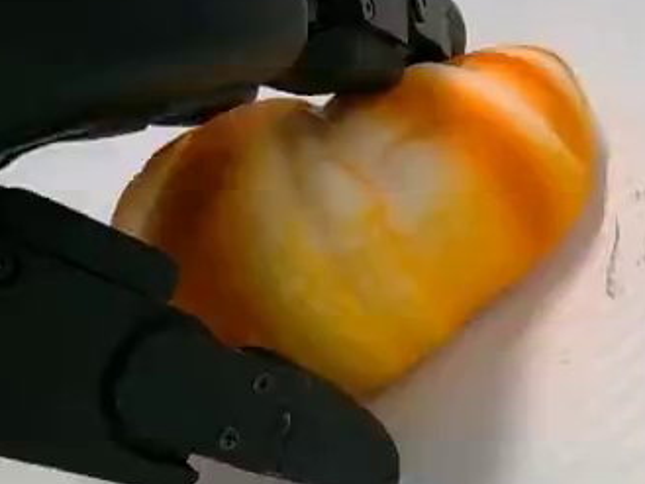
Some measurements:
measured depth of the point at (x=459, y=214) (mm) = 142
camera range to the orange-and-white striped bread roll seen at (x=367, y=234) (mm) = 137
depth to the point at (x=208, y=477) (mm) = 162
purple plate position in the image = not in view
